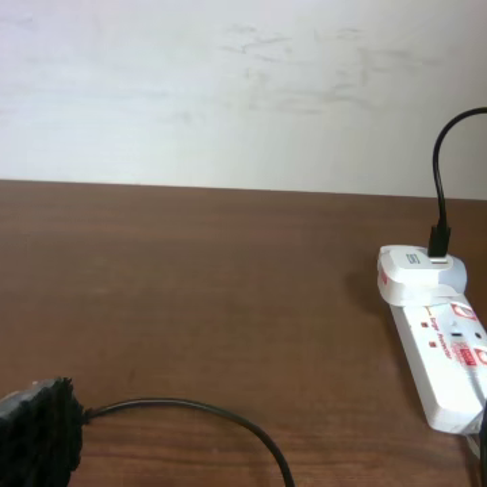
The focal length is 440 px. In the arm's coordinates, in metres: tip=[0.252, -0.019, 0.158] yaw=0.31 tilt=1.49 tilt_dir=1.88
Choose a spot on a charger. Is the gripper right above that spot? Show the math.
Charger: pixel (199, 407)
Spot straight below the gripper: below the picture
Offset right in the picture ≈ -0.053 m
Offset up in the picture ≈ 0.137 m
Picture right, in the arm's axes = (cos(yaw), sin(yaw)) = (cos(0.31), sin(0.31)) = (0.952, 0.305)
Picture up, in the arm's axes = (-sin(yaw), cos(yaw)) = (-0.305, 0.952)
Move = offset right · picture right + offset up · picture up = -0.053 · (0.952, 0.305) + 0.137 · (-0.305, 0.952) = (-0.092, 0.114) m
Goal = tip + move = (0.252, -0.019) + (-0.092, 0.114) = (0.160, 0.095) m
Length of the move = √((-0.092)² + 0.114²) = 0.146 m
Lined up (within 0.02 m)? 0.146 ≥ 0.02, so no
